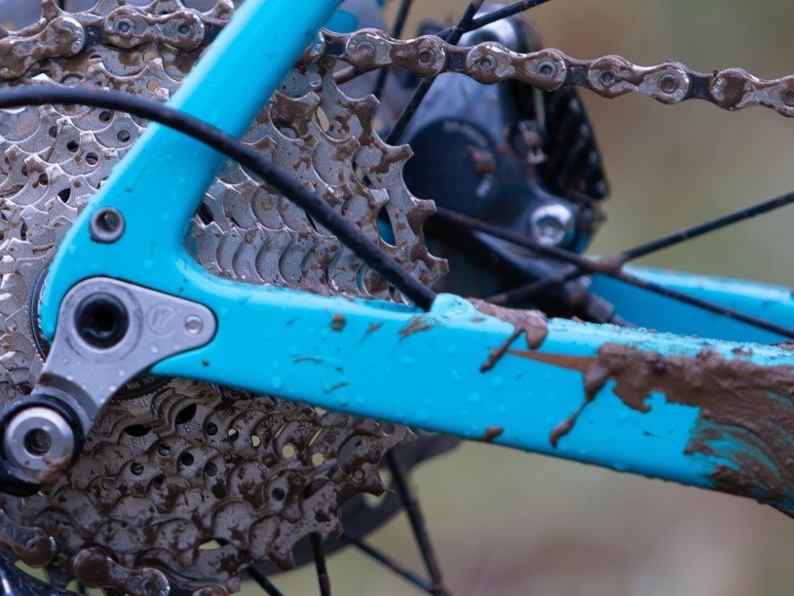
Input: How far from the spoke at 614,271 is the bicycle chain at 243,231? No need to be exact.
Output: It comes to 10 centimetres.
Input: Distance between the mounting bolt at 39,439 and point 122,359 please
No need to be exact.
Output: I'd say 2 centimetres.
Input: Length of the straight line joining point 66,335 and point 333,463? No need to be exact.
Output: They're about 7 centimetres apart.
